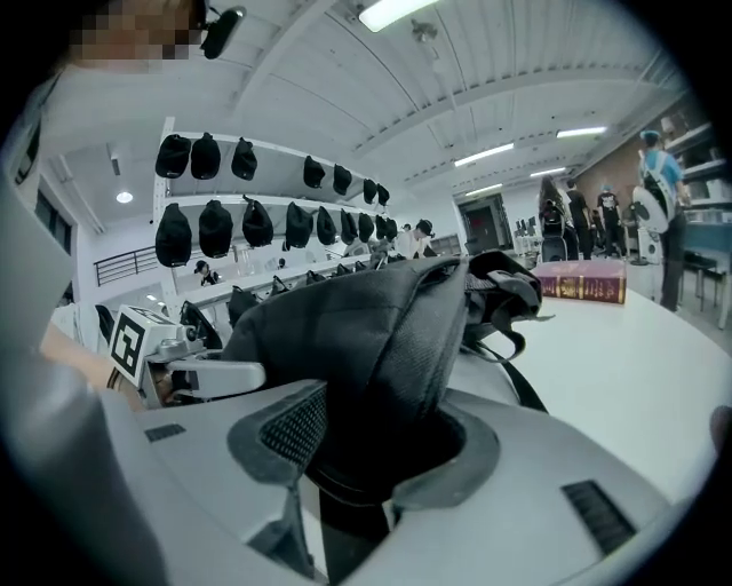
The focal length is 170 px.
Between the spot at pixel x=355, y=174 and the spot at pixel x=455, y=229, the one that lies farther from the camera is the spot at pixel x=455, y=229.
In camera coordinates, the spot at pixel x=383, y=203 has a depth of 1.78 m.
Of the spot at pixel x=416, y=144 and the spot at pixel x=270, y=282, the one farther from the camera is the spot at pixel x=416, y=144.
